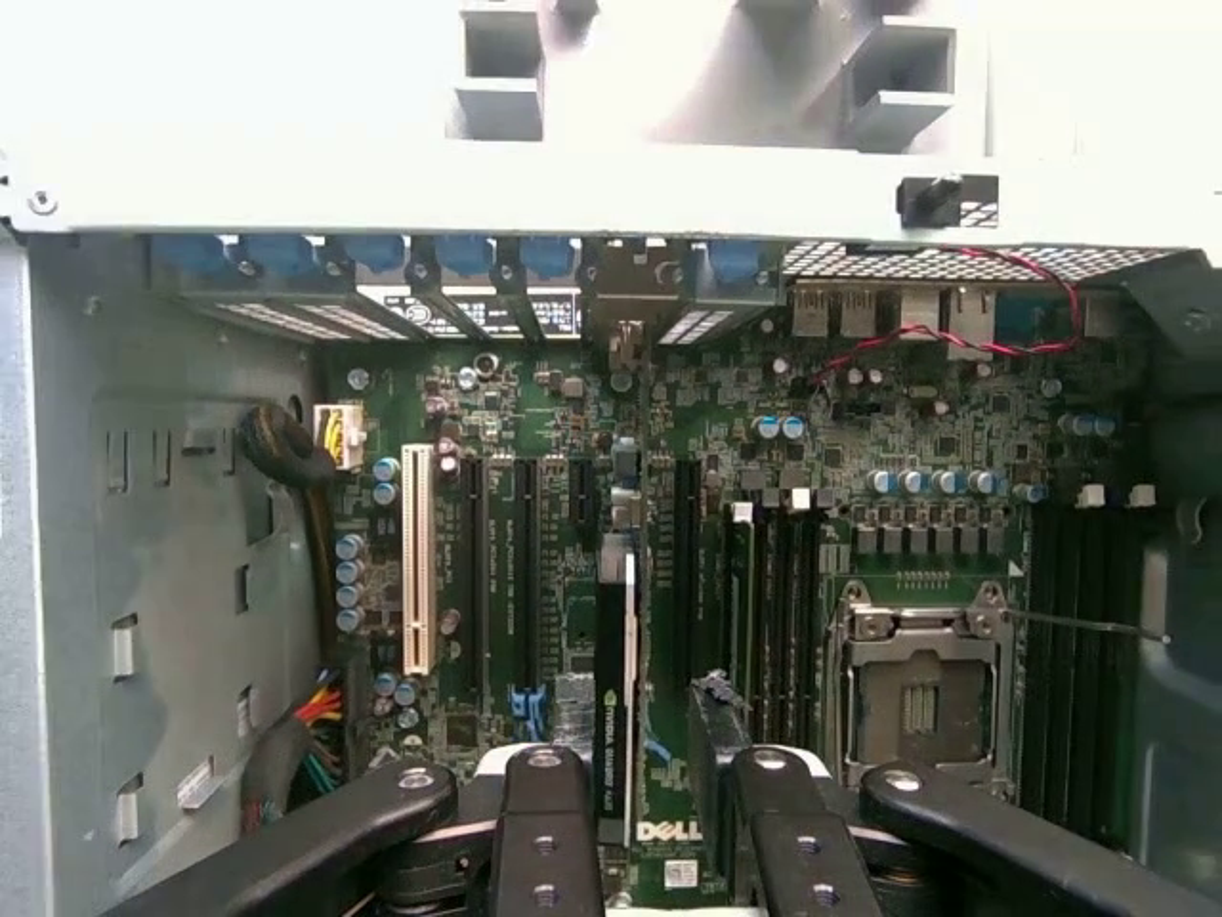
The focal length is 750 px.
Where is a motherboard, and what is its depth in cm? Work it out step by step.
Position in the image: (587, 526)
Edges: (342, 638), (1029, 575)
Apparent size = sqrt((1029 - 342)^2 + (638 - 575)^2) = 690 px
Physical size: about 27.3 cm
Depth = focal length * physical size / apparent size = 750 * 27.3 / 690 = 29.7 cm
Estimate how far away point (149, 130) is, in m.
0.134
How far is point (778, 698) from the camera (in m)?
0.295
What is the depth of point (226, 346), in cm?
21.6
